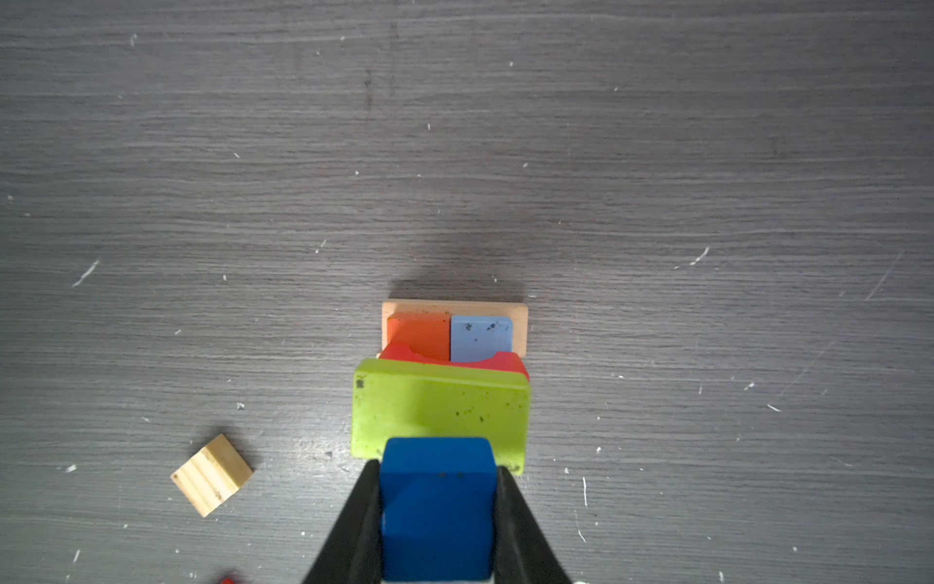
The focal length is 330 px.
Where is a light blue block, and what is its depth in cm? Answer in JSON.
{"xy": [480, 337], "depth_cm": 15.1}
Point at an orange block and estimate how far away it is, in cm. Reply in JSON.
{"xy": [419, 334], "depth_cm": 15.3}
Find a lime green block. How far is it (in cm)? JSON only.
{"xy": [439, 409], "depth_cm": 11.0}
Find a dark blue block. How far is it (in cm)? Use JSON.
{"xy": [437, 505], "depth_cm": 8.0}
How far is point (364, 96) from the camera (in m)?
0.17
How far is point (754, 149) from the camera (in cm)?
16.0
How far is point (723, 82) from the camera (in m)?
0.16
